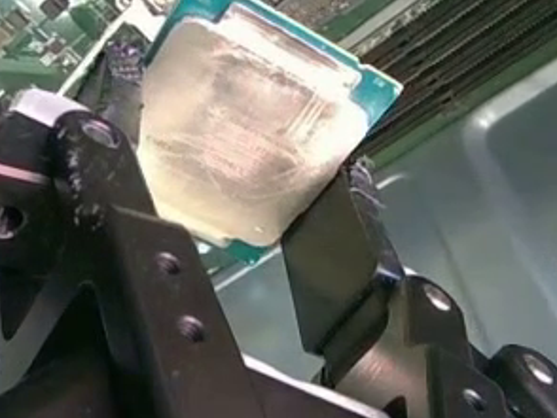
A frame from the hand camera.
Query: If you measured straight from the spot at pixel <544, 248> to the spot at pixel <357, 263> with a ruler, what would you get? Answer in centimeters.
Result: Just about 12.6 cm.
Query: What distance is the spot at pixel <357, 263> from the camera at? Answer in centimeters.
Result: About 13.4 cm from the camera.
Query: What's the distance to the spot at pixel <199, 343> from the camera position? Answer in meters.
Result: Somewhere near 0.077 m.
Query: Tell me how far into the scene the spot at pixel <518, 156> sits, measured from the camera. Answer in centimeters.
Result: Somewhere near 27.6 cm.
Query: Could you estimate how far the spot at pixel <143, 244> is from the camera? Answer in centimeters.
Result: Close to 8.6 cm.
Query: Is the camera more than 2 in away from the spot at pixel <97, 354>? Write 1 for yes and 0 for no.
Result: 1
